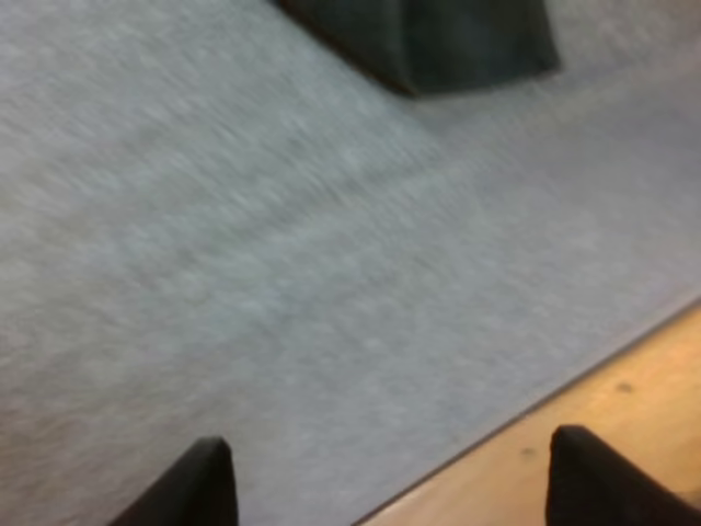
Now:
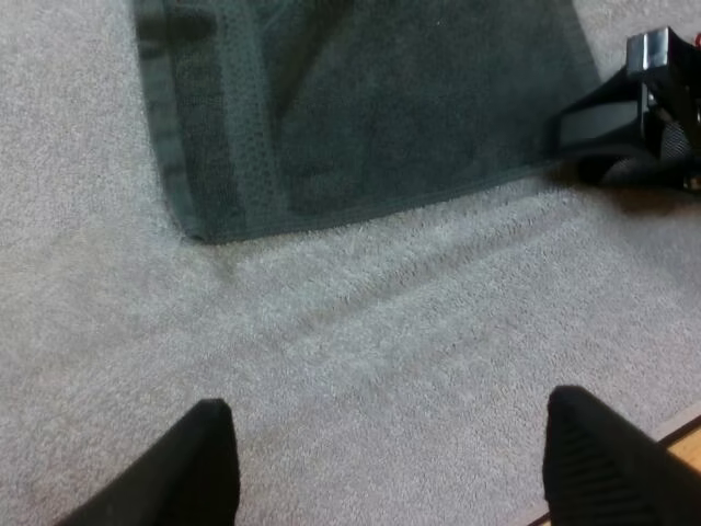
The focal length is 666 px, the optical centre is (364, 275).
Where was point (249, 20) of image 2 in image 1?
out of view
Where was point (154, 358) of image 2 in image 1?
out of view
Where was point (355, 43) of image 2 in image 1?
out of view
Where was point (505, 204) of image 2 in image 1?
[422, 124]
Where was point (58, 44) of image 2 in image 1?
out of view
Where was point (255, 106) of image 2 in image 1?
out of view
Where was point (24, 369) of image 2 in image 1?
out of view
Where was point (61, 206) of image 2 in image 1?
out of view
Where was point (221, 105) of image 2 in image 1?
out of view
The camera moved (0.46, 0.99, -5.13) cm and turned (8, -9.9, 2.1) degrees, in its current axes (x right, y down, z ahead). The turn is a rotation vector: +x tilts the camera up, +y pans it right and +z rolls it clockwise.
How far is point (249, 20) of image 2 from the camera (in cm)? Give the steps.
Same point in image 1: out of view, so can't triangulate
Depth by eye ≈ 40.9 cm
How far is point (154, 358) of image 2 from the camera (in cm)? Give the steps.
Same point in image 1: out of view, so can't triangulate
Depth by eye ≈ 35.0 cm
